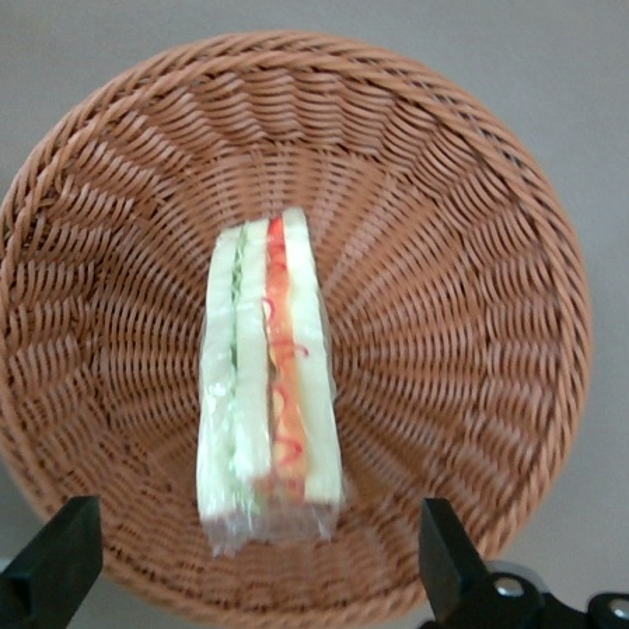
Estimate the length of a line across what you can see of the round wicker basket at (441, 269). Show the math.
Real size ~ 28.5 cm
Edge pixels: (49, 133), (520, 527)
Size in pixels = sqrt((520 - 49)**2 + (527 - 133)**2) = 614 px
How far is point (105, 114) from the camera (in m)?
0.24
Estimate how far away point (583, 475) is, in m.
0.32
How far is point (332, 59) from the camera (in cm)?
23.0
